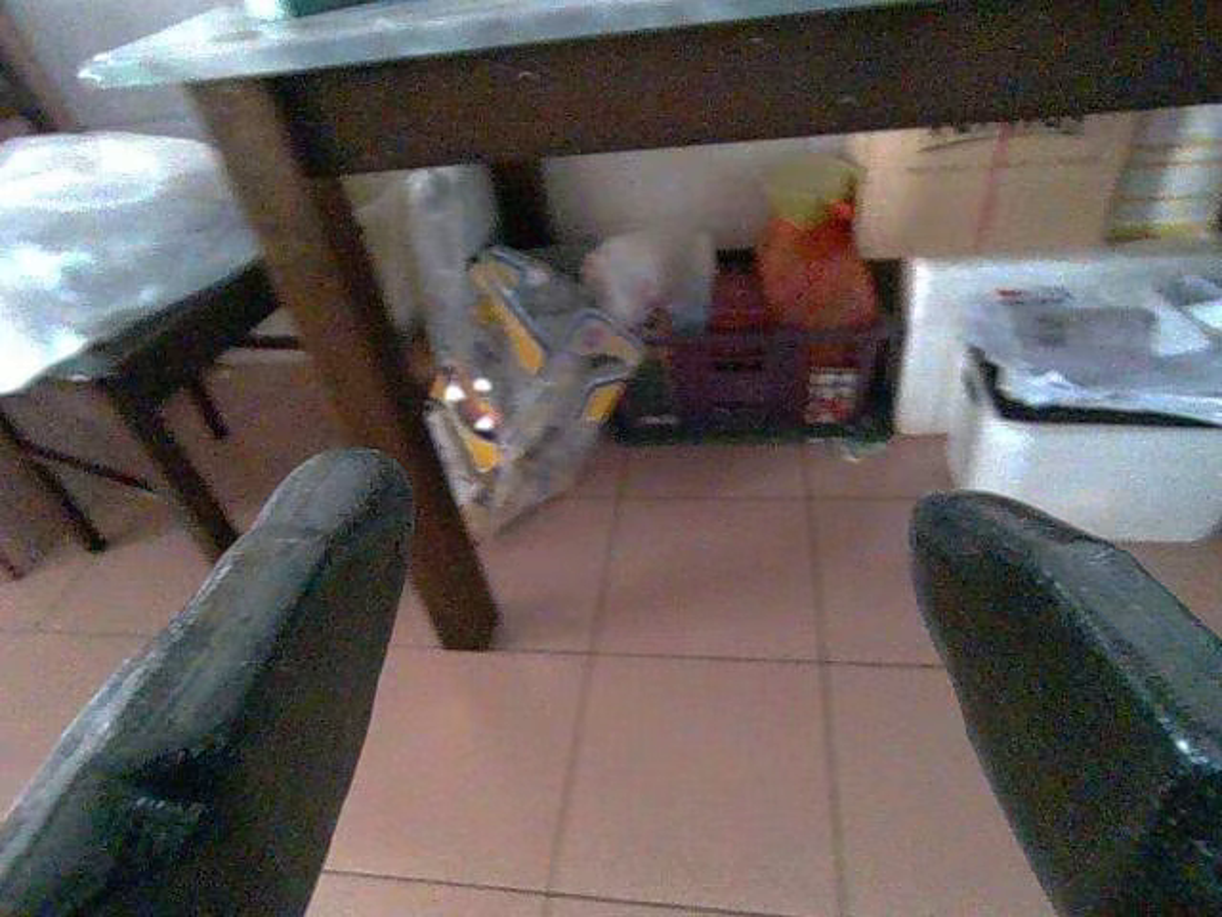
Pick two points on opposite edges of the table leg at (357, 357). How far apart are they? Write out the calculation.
True size ≈ 6.8 cm
Edge pixels: (322, 373), (395, 342)
Size in pixels = √((395 - 322)² + (373 - 342)²) = 79 px
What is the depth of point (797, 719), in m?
0.844
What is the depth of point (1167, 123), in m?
0.887
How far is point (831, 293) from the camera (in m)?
1.049
